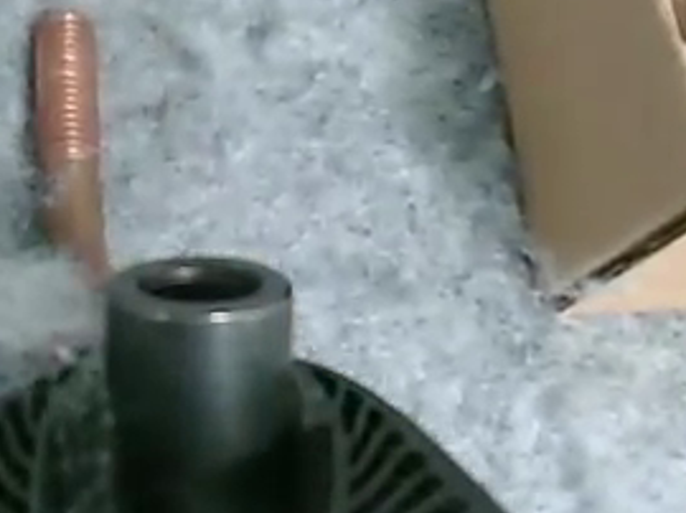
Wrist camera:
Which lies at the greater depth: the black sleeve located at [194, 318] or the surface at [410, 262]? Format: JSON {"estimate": "surface at [410, 262]"}
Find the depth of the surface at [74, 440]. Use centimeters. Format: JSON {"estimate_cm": 11.3}
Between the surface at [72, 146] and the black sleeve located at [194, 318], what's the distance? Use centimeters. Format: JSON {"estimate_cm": 6.5}
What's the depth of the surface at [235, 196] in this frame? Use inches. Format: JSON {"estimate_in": 6.9}
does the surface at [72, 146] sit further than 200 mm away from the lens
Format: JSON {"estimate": false}
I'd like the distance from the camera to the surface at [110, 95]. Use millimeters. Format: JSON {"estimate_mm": 176}
